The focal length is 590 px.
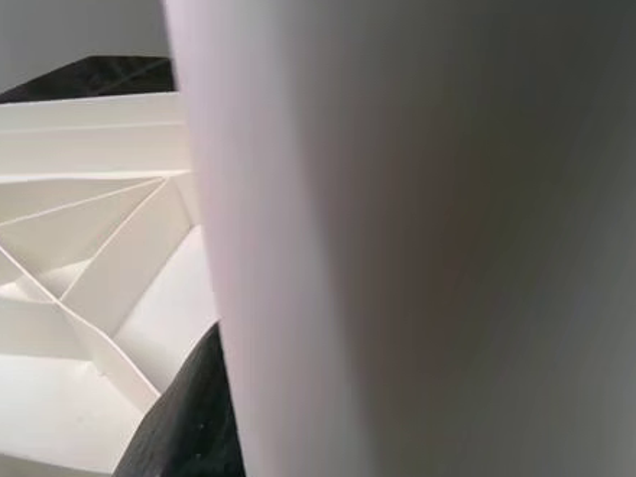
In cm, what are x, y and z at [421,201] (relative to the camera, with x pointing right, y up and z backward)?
(0.9, 0.3, -4.8)

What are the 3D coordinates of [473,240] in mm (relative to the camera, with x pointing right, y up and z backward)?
(13, 0, -49)

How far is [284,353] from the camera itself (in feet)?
0.19

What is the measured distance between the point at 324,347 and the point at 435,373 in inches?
0.42

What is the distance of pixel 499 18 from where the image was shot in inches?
1.66

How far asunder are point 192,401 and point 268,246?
2.2 cm

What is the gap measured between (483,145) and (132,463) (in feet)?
0.16

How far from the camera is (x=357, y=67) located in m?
0.05

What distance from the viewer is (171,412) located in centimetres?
6.4

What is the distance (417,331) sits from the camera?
0.05 m

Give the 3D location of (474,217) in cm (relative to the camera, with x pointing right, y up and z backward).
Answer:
(1.3, 0.2, -4.8)

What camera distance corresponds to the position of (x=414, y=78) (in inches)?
1.77

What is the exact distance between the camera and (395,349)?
0.05 metres

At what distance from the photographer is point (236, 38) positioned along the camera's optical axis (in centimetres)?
4.9

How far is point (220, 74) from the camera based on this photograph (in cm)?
5.1
